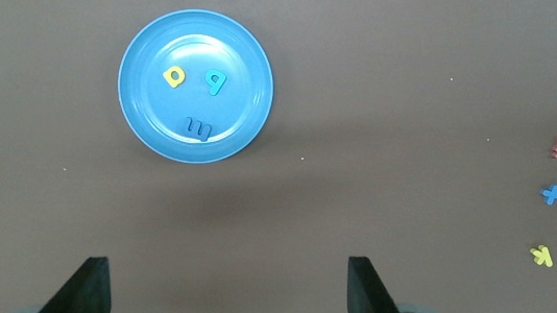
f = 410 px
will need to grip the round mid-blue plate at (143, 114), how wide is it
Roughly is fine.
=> Roughly 20 cm.
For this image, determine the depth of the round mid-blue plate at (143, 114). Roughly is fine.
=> Roughly 53 cm.
